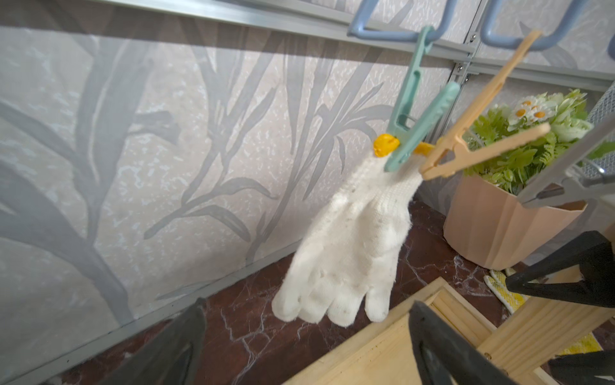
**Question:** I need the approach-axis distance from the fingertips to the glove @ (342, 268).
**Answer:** 3.5 in more.

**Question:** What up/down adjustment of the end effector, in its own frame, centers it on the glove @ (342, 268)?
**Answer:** The gripper should go 2.5 in down.

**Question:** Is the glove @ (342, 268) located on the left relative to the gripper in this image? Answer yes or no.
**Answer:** no

